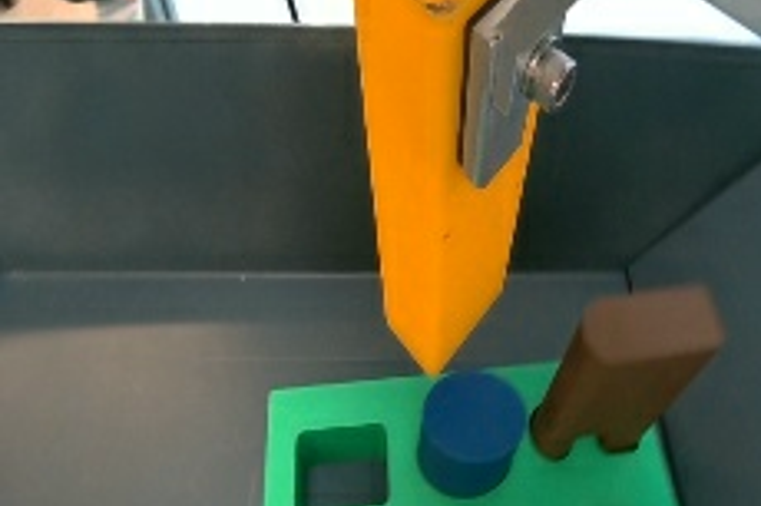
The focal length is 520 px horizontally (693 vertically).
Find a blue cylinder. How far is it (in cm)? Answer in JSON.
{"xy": [471, 428], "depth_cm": 25.5}
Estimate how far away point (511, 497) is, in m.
0.288
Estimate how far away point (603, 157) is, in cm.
36.4
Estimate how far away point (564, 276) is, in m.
0.414
